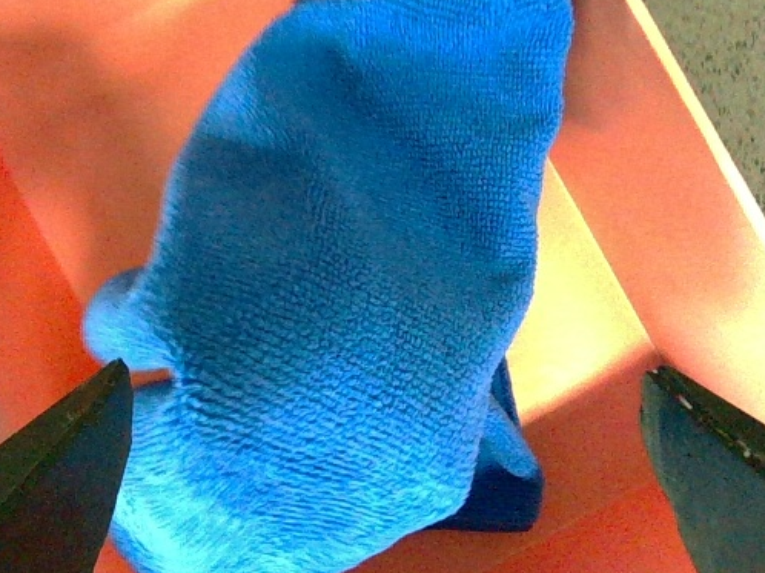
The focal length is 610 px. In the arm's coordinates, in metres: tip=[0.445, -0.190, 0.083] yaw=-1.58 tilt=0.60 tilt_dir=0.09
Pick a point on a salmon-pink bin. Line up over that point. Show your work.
Salmon-pink bin: pixel (20, 99)
Where the gripper would land: (370, 350)
Error right in the image ~ -0.172 m
Error up in the image ~ 0.104 m
Image right, in the arm's axes = (cos(yaw), sin(yaw)) = (cos(-1.58), sin(-1.58)) = (-0.009, -1.000)
Image up, in the arm's axes = (-sin(yaw), cos(yaw)) = (1.000, -0.009)
Move = error right * image right + error up * image up = -0.172 * (-0.009, -1.000) + 0.104 * (1.000, -0.009) = (0.106, 0.171) m
Target = tip + move = (0.445, -0.190) + (0.106, 0.171) = (0.551, -0.019) m
Length of the move = sqrt(0.106**2 + 0.171**2) = 0.201 m
Already lined up (within 0.02 m)? 0.201 >= 0.02, so no
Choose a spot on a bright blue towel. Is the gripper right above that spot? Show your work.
Bright blue towel: pixel (357, 268)
Where the gripper would land: (370, 350)
Error right in the image ~ -0.004 m
Error up in the image ~ 0.020 m
Image right, in the arm's axes = (cos(yaw), sin(yaw)) = (cos(-1.58), sin(-1.58)) = (-0.009, -1.000)
Image up, in the arm's axes = (-sin(yaw), cos(yaw)) = (1.000, -0.009)
Move = error right * image right + error up * image up = -0.004 * (-0.009, -1.000) + 0.020 * (1.000, -0.009) = (0.020, 0.004) m
Target = tip + move = (0.445, -0.190) + (0.020, 0.004) = (0.465, -0.186) m
Length of the move = sqrt(0.020**2 + 0.004**2) = 0.02040 m
Lined up (within 0.02 m)? 0.02040 >= 0.02, so no
